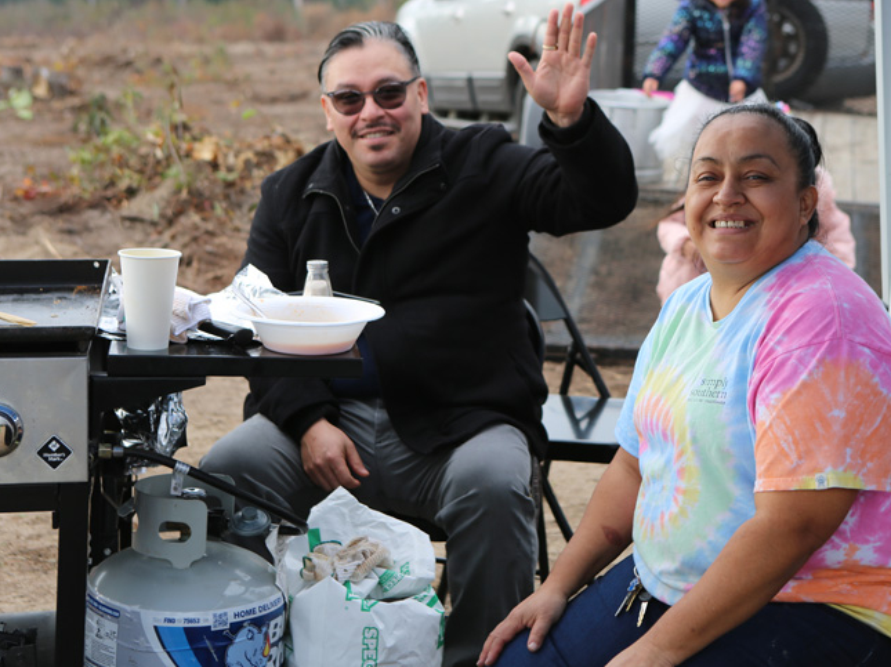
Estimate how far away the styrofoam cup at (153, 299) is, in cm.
200.2
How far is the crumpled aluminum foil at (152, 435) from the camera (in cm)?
229.7
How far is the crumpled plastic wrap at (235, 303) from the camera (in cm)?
228.5
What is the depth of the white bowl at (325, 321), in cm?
210.4
